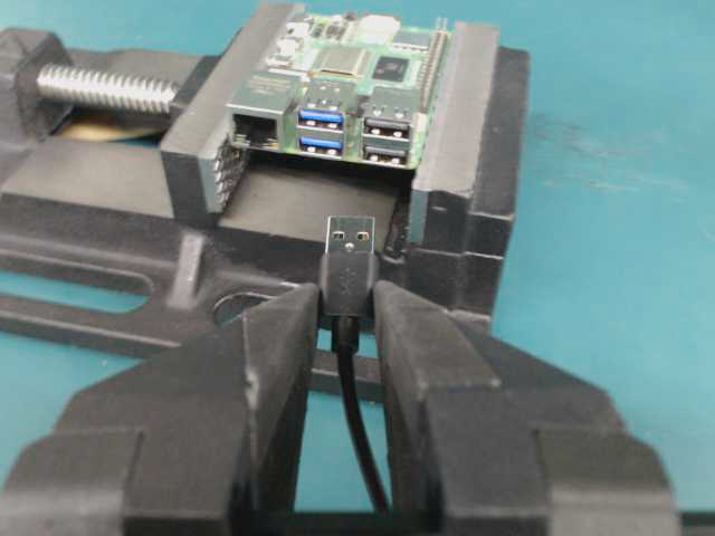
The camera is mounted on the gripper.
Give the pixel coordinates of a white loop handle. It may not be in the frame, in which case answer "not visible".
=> not visible
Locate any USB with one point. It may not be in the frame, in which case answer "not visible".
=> [350, 259]
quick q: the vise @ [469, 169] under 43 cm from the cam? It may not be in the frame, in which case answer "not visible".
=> yes
